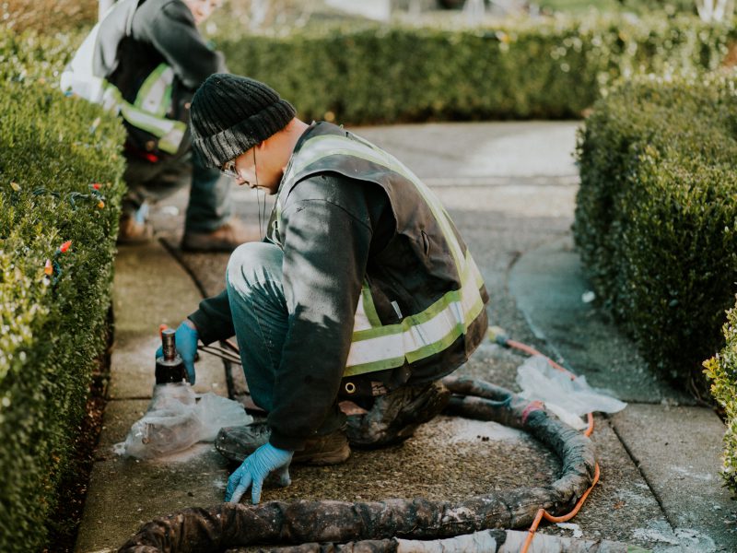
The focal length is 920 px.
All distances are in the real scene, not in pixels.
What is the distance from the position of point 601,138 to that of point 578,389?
182 cm

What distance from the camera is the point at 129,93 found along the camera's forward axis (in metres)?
5.10

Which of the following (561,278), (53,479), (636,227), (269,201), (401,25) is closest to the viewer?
(53,479)

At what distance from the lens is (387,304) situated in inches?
126

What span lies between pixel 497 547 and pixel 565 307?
2.70 meters

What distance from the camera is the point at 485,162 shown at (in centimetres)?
886

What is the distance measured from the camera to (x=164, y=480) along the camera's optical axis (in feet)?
10.9

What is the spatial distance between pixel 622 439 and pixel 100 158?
254 cm

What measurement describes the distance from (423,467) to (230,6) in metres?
10.7

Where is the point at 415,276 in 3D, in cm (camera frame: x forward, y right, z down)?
(322, 16, 0)

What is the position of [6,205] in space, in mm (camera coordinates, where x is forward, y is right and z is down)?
(3115, -1226, -242)

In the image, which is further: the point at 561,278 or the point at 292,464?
the point at 561,278

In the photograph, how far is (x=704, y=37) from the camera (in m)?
10.7

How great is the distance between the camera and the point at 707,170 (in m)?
4.12

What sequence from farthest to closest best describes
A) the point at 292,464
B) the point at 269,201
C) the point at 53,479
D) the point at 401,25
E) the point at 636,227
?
the point at 401,25 > the point at 269,201 > the point at 636,227 > the point at 292,464 > the point at 53,479

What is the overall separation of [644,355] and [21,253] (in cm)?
290

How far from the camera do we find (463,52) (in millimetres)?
10734

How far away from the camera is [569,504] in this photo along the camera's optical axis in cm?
318

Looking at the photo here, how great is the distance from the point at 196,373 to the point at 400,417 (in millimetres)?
1211

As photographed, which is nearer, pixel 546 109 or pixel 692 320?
pixel 692 320

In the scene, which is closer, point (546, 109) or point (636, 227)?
point (636, 227)

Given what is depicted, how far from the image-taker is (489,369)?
4.45 metres

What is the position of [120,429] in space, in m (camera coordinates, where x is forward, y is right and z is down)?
(3.69, -1.00, 0.61)
